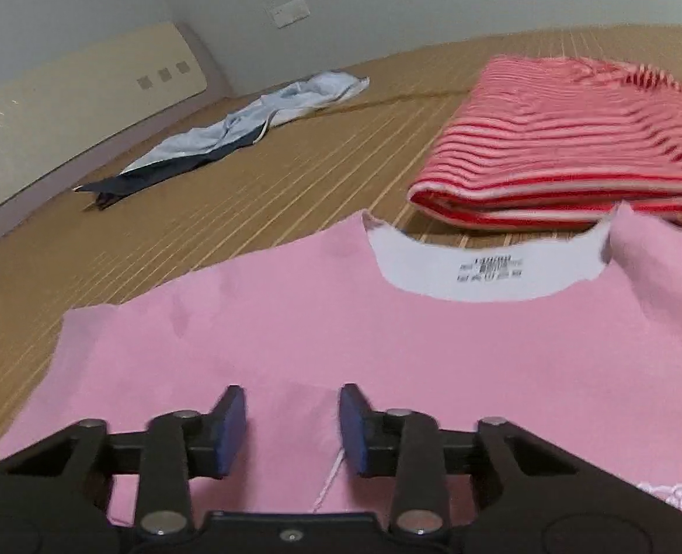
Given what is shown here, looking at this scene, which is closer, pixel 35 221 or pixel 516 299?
pixel 516 299

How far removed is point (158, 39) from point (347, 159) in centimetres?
180.3

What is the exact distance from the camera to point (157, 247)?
1.435 ft

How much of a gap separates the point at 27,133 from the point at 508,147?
1.657 m

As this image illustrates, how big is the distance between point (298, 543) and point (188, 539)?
16 mm

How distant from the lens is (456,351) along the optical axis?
0.177 m

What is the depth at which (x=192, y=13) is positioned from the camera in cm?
179.9

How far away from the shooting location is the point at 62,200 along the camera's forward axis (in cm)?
116.7

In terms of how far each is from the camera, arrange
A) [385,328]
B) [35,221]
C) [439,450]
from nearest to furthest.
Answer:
[439,450] → [385,328] → [35,221]

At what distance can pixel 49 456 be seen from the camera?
0.071m

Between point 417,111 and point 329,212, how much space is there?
31.0 centimetres

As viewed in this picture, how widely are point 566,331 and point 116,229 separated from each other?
0.598 meters

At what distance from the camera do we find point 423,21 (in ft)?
4.584

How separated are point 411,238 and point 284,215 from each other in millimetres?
152

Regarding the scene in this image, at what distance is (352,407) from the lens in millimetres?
115

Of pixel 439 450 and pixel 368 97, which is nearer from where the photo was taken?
pixel 439 450

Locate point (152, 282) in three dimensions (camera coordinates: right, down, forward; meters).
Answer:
(-0.164, 0.004, 0.359)

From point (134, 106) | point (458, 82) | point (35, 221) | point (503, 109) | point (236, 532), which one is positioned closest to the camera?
point (236, 532)

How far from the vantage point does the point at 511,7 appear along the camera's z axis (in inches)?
47.32

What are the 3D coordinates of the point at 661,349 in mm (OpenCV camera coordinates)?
(125, 26, 134)

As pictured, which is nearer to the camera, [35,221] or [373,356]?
[373,356]

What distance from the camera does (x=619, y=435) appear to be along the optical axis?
0.116 m

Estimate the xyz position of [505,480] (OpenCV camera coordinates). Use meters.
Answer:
(0.029, 0.035, 0.066)
